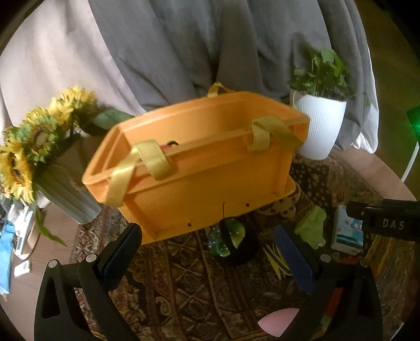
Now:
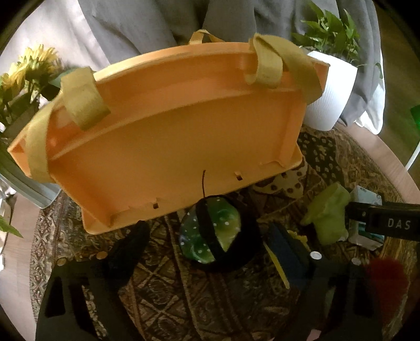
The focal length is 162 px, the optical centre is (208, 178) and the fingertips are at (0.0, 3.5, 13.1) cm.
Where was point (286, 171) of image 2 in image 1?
[283, 197]
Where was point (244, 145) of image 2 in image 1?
[250, 184]
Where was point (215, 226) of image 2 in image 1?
[230, 234]
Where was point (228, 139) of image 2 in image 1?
[239, 181]
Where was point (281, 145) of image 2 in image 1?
[277, 181]
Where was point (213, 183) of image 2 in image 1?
[229, 209]
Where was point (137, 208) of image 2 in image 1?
[175, 226]
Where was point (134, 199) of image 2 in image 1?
[174, 220]
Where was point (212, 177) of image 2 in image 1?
[229, 205]
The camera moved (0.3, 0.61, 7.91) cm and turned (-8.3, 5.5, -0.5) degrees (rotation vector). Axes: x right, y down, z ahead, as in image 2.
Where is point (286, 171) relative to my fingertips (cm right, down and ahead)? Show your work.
In image 1: (283, 197)
Lens distortion: too large to triangulate
Estimated depth ≈ 18.3 cm
Right of the camera ≈ 9.6 cm
Down from the camera ≈ -0.9 cm
From the fingertips = (right, down, depth) - fingertips = (9.6, -0.9, 18.3) - (0.0, 3.5, 13.1) = (9.6, -4.4, 5.2) cm
Between the fingers? no
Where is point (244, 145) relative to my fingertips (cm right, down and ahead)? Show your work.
In image 1: (250, 184)
Lens distortion: small
Corrected for the turn = (250, 184) rotated by (8.3, -5.5, 0.5) degrees = (234, 161)
Disparity in y = 161 - 145 = 16 px
Pixels from centre = 161 - 178 = -17 px
Depth = (focal length × move down - pixels from centre × move ahead) / disparity = (162 × 0.61 - (-17) × 7.91) / 16 = (98.82 - (-134.47)) / 16 = 233.29 / 16 = 14.6 cm
Right of the camera ≈ 3.4 cm
Down from the camera ≈ -3.0 cm
From the fingertips = (right, down, depth) - fingertips = (3.4, -3.0, 14.6) - (0.0, 3.5, 13.1) = (3.4, -6.5, 1.5) cm
Between the fingers? no
